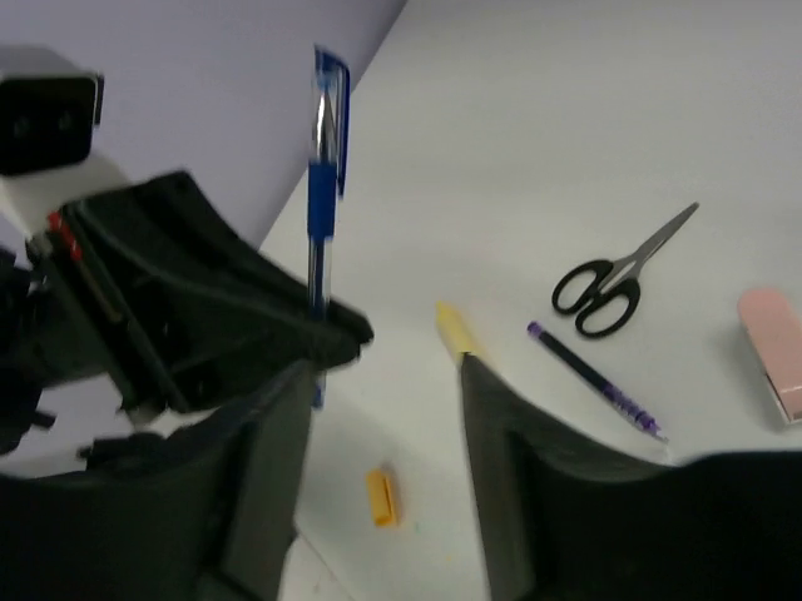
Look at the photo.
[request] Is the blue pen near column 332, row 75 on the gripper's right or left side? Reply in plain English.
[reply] The blue pen near column 332, row 75 lies to the gripper's left.
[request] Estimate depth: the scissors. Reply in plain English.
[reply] From the viewpoint of this photo, the scissors is 13.9 in away.
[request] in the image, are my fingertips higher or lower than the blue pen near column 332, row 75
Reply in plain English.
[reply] In the image, the fingertips appear lower than the blue pen near column 332, row 75.
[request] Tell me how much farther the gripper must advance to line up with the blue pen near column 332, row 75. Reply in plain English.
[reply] The approach-axis offset between the TCP and the blue pen near column 332, row 75 is 3.6 in.
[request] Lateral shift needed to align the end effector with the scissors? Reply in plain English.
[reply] The lateral move that lines the hand up with the scissors is 5.9 in right.
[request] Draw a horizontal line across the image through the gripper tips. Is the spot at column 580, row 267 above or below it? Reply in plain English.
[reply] The spot at column 580, row 267 appears above the gripper tips in the image.
